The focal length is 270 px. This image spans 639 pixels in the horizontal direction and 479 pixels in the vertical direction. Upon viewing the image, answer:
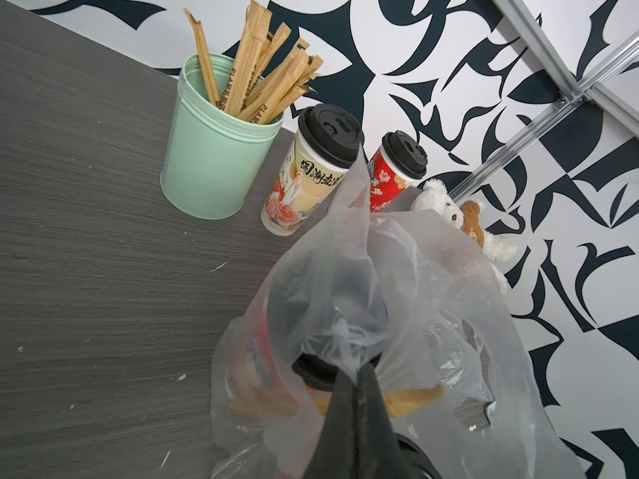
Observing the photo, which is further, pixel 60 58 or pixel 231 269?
pixel 60 58

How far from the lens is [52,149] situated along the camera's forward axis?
0.321m

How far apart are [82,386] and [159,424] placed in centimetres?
6.5

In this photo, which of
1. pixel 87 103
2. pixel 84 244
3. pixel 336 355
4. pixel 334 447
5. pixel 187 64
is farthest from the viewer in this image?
pixel 87 103

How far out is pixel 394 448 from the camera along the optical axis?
6.4 cm

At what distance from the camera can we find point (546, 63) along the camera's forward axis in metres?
0.527

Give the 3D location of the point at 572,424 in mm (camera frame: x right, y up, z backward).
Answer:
(576, -396, -556)

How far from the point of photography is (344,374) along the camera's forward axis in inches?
3.41

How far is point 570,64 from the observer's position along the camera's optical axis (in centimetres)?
55.9

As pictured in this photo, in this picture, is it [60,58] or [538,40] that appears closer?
[60,58]

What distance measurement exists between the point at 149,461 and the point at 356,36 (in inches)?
24.08

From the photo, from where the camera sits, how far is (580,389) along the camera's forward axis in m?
0.550

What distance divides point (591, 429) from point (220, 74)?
93.0cm

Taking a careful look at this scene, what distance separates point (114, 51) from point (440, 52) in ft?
1.891

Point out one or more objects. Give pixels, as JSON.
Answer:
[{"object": "bag", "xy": [438, 265]}]

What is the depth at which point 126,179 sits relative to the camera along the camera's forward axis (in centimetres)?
34.5

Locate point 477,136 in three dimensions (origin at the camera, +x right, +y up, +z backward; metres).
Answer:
(0.456, 0.276, -0.709)

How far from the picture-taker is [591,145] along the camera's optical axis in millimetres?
583
